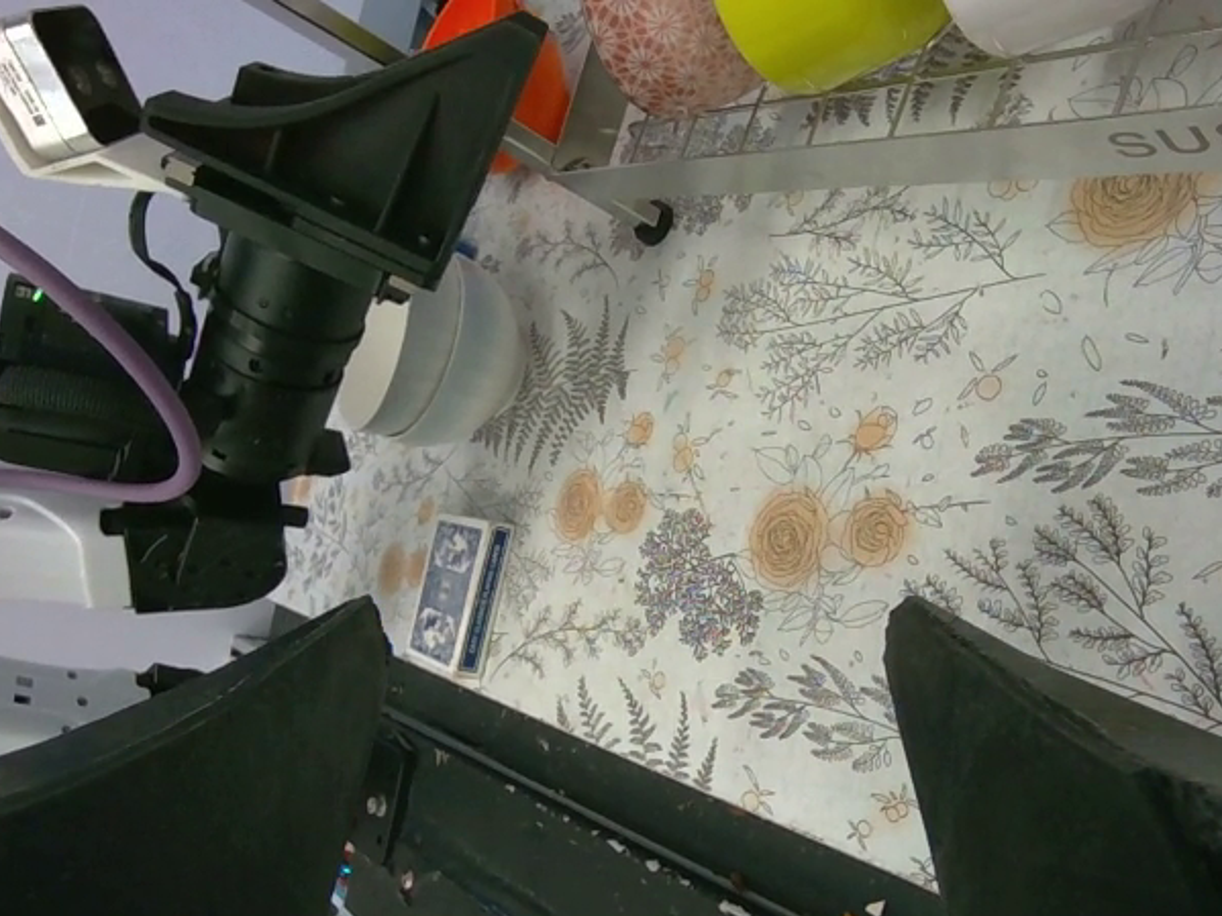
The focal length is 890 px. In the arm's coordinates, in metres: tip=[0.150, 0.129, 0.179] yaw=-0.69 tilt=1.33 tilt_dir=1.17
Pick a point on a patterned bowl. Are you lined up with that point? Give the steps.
Patterned bowl: at (670, 56)
Spot straight below the gripper: (1092, 685)
Gap right in the picture ≈ -0.060 m
Gap up in the picture ≈ 0.209 m
Picture right, in the arm's axes = (cos(yaw), sin(yaw)) = (cos(-0.69), sin(-0.69)) = (0.771, -0.637)
Picture up, in the arm's axes = (-sin(yaw), cos(yaw)) = (0.637, 0.771)
Move = gap right × picture right + gap up × picture up = -0.060 × (0.771, -0.637) + 0.209 × (0.637, 0.771) = (0.087, 0.199) m
New position = tip + move = (0.150, 0.129) + (0.087, 0.199) = (0.237, 0.328) m
Distance to move = √(0.087² + 0.199²) = 0.217 m
Lined up (within 0.02 m)? 0.217 ≥ 0.02, so no
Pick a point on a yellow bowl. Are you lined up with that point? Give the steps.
Yellow bowl: at (812, 41)
Spot straight below the gripper: (1092, 685)
Gap right in the picture ≈ -0.010 m
Gap up in the picture ≈ 0.184 m
Picture right, in the arm's axes = (cos(yaw), sin(yaw)) = (cos(-0.69), sin(-0.69)) = (0.771, -0.637)
Picture up, in the arm's axes = (-sin(yaw), cos(yaw)) = (0.637, 0.771)
Move = gap right × picture right + gap up × picture up = -0.010 × (0.771, -0.637) + 0.184 × (0.637, 0.771) = (0.109, 0.148) m
New position = tip + move = (0.150, 0.129) + (0.109, 0.148) = (0.259, 0.277) m
Distance to move = √(0.109² + 0.148²) = 0.184 m
Lined up (within 0.02 m)? 0.184 ≥ 0.02, so no
